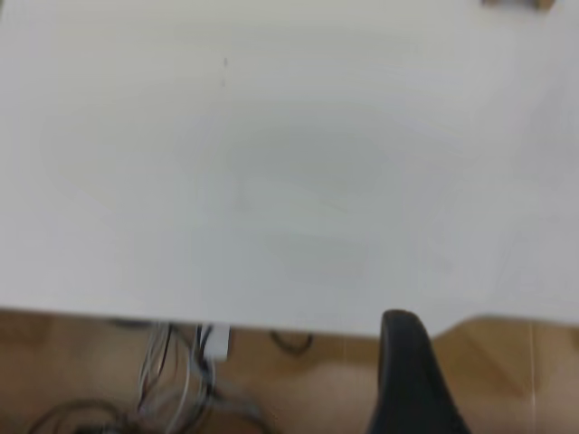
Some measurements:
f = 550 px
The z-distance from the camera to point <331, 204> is 0.469 metres.
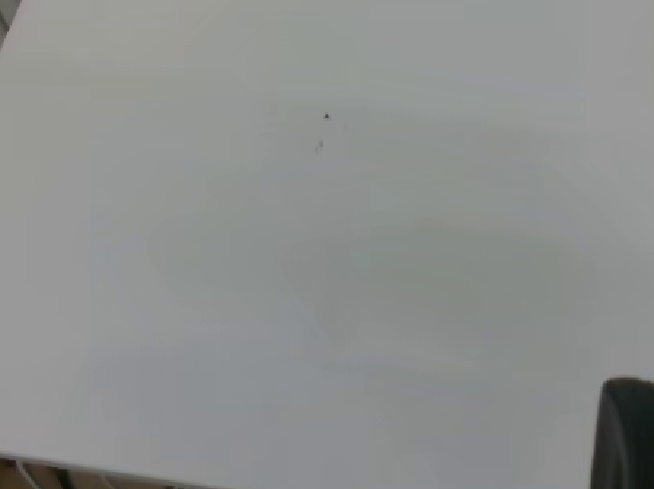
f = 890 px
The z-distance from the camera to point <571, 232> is 0.511 metres.
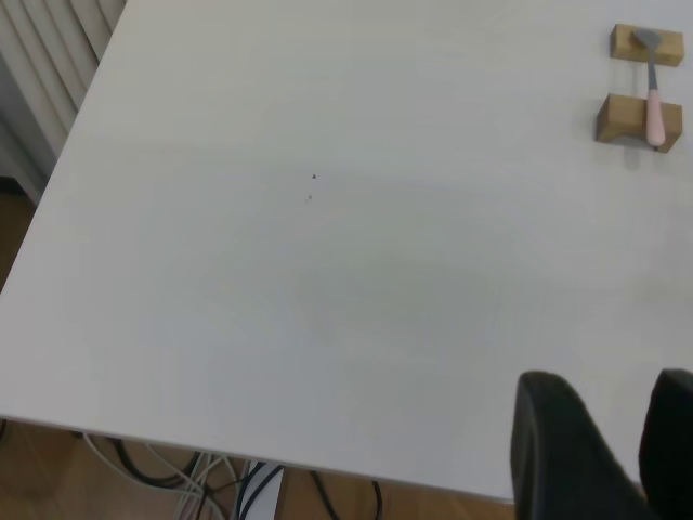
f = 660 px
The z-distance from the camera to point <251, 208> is 0.542 metres.
